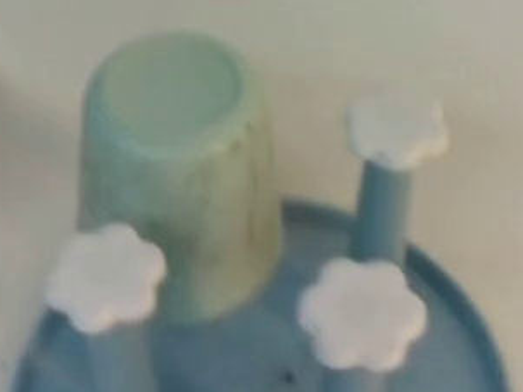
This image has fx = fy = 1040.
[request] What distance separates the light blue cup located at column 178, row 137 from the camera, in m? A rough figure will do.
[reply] 0.31
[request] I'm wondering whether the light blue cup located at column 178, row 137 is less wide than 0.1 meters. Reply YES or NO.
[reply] YES
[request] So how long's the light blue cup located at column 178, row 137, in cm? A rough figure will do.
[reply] 10
